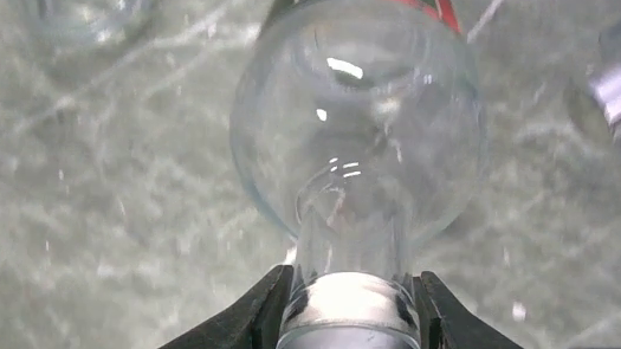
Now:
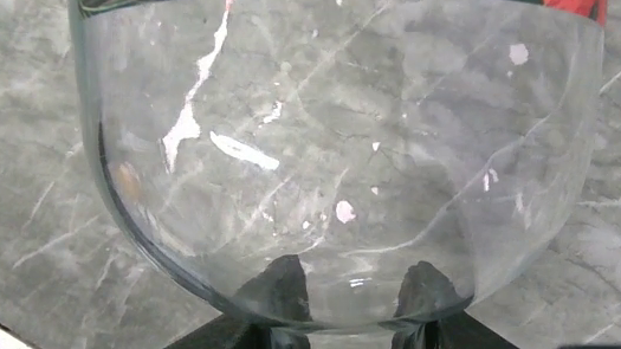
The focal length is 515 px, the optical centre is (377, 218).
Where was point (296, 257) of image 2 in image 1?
moved
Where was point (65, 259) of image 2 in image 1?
out of view
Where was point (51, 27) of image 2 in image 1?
[182, 233]
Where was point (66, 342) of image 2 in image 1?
out of view
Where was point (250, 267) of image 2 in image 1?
moved
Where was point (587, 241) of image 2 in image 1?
out of view
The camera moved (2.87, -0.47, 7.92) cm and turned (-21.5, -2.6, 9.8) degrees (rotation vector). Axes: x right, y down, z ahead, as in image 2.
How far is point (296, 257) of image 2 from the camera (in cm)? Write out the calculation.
In image 1: it moved, so can't triangulate
Depth ≈ 7.9 cm
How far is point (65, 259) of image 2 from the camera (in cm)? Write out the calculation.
In image 1: out of view, so can't triangulate
Depth ≈ 23.2 cm
